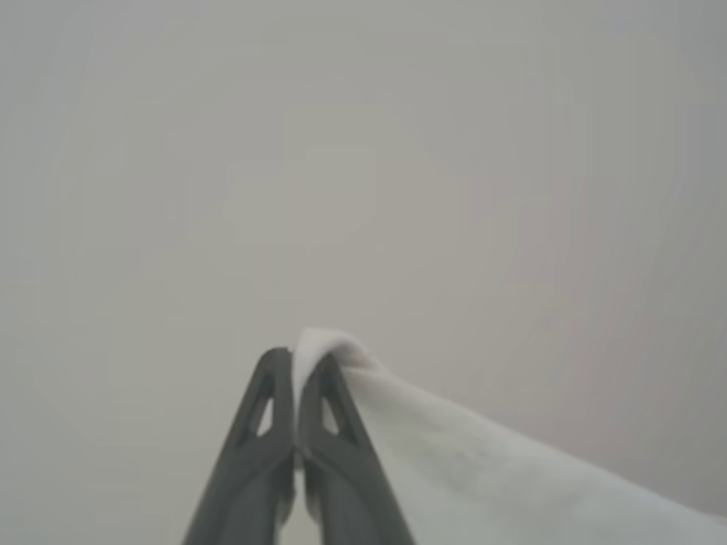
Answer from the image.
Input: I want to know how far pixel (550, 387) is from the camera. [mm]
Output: 449
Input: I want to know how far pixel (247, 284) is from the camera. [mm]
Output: 403
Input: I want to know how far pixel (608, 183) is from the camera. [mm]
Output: 436
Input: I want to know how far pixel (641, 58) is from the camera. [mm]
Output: 426
